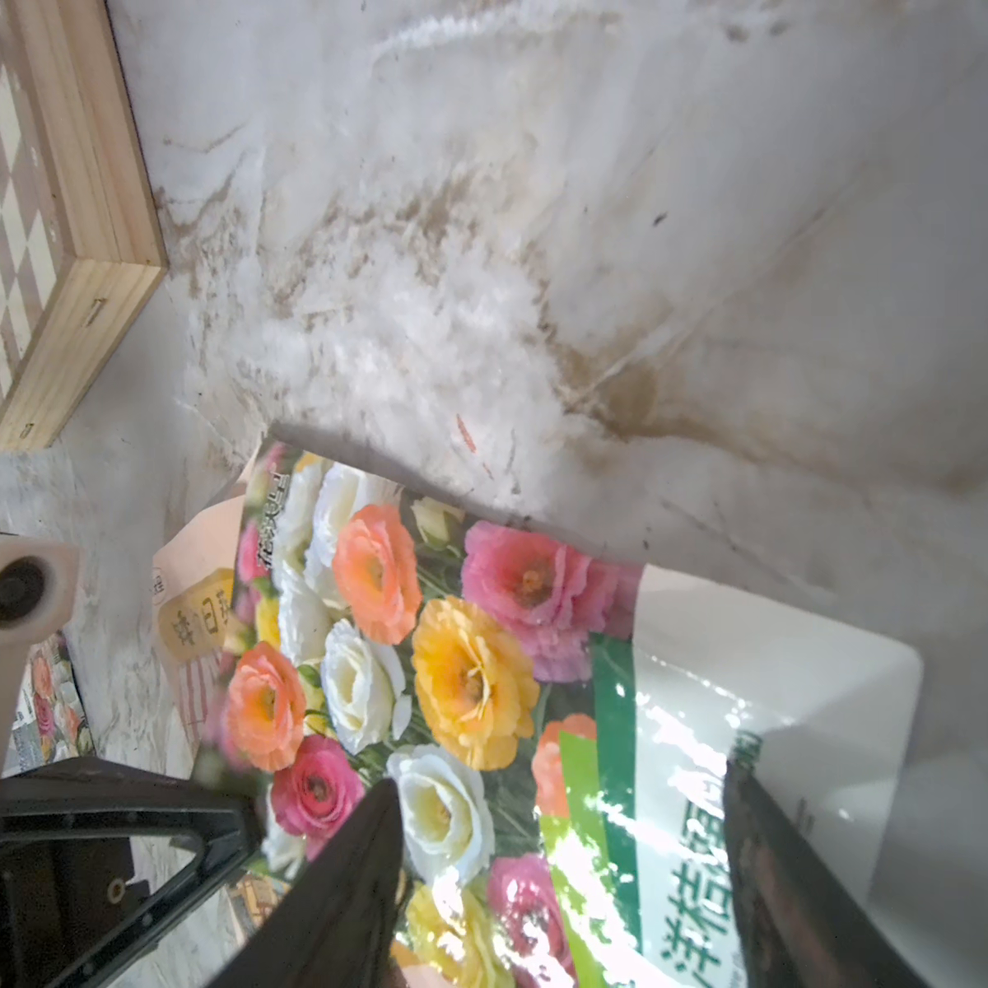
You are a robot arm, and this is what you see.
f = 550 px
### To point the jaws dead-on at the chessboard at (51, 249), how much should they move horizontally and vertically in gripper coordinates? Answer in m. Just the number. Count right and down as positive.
-0.181, -0.072

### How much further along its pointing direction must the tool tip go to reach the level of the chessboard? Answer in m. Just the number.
0.144

